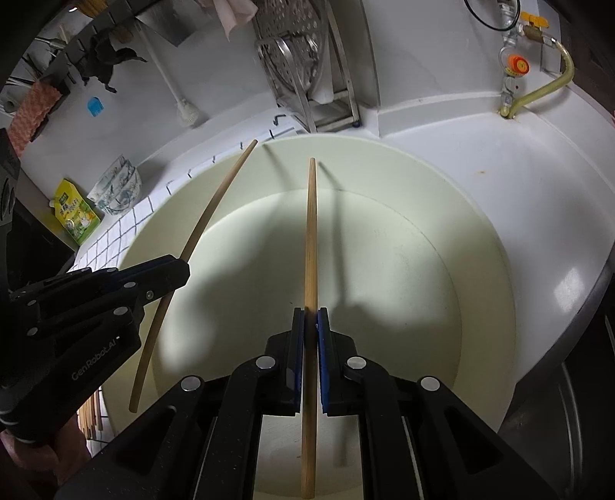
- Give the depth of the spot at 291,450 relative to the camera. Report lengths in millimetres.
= 115
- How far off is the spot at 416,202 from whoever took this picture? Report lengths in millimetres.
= 158
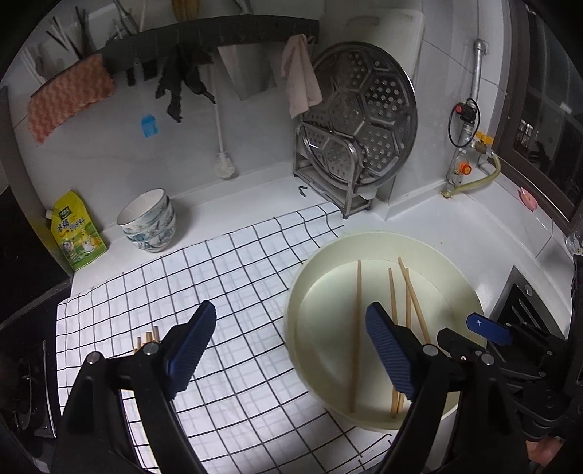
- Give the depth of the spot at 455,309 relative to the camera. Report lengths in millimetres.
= 280
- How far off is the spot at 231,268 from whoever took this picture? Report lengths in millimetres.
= 381
